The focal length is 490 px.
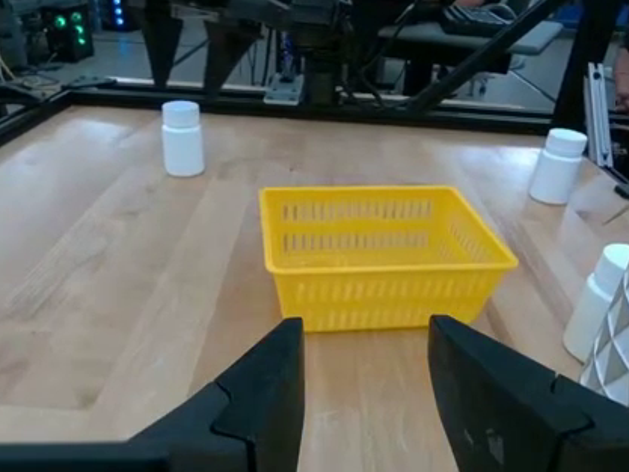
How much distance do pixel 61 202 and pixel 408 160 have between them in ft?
1.25

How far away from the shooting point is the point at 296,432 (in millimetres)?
88

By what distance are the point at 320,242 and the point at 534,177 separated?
0.896 ft

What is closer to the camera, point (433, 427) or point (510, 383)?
point (510, 383)

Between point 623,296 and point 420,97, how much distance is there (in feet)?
1.89

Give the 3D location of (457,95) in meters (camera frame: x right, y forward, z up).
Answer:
(0.251, 0.856, 0.245)

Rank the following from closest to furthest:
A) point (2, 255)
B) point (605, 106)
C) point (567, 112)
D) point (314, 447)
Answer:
point (314, 447), point (2, 255), point (605, 106), point (567, 112)

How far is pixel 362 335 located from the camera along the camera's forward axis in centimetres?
32.0

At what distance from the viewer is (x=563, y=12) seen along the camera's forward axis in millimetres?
696

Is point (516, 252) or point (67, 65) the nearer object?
point (516, 252)

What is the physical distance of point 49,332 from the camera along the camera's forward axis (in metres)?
0.30

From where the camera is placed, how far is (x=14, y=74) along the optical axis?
11.901 feet

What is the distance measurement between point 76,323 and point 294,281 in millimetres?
149

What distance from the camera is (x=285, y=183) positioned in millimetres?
519

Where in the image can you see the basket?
[382,257]

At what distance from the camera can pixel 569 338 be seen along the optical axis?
0.31 meters

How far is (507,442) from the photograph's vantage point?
2.73 inches

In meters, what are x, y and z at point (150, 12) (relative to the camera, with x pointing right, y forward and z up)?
(-0.153, 0.457, 0.208)
